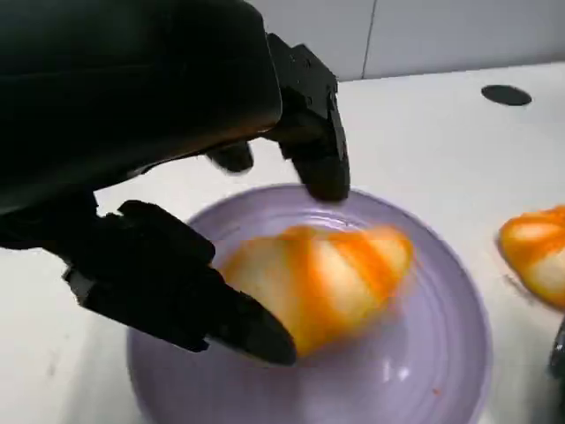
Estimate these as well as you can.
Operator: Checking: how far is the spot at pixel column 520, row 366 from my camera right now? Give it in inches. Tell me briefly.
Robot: The estimated depth of the spot at pixel column 520, row 366 from the camera is 7in.
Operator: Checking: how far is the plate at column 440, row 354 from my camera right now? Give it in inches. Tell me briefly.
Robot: The estimated depth of the plate at column 440, row 354 from the camera is 7in.
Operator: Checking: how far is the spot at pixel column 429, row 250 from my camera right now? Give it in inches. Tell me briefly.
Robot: The estimated depth of the spot at pixel column 429, row 250 from the camera is 9in.
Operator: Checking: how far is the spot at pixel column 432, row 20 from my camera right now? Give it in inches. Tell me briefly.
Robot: The estimated depth of the spot at pixel column 432, row 20 from the camera is 15in.
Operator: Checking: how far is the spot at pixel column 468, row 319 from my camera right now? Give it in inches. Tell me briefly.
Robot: The estimated depth of the spot at pixel column 468, row 319 from the camera is 7in.
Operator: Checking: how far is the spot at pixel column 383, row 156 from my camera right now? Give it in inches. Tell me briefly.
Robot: The estimated depth of the spot at pixel column 383, row 156 from the camera is 13in.
